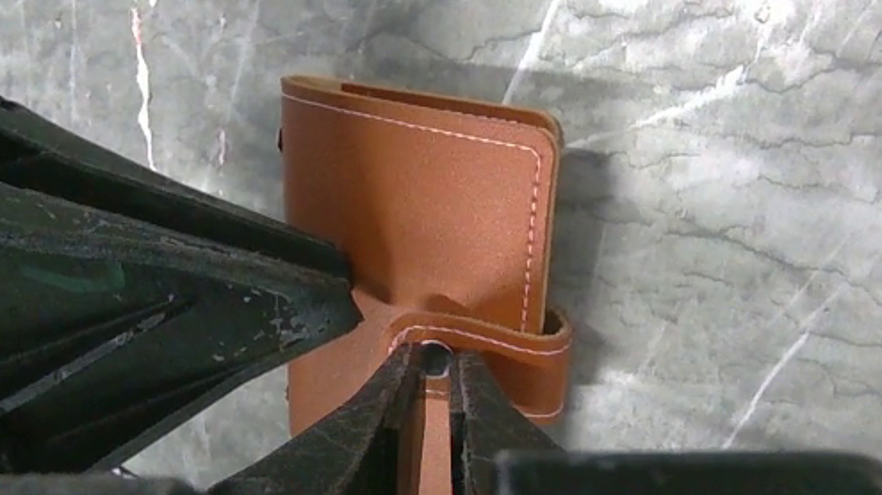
Verify: TCP axis passes within 1 cm of the brown leather wallet. Reply YES or NO.
NO
Compute the distance along the gripper's forward axis from the finger tips to the brown leather wallet.
Measured along the approach axis, the fingertips are short of the brown leather wallet by 2.4 cm.
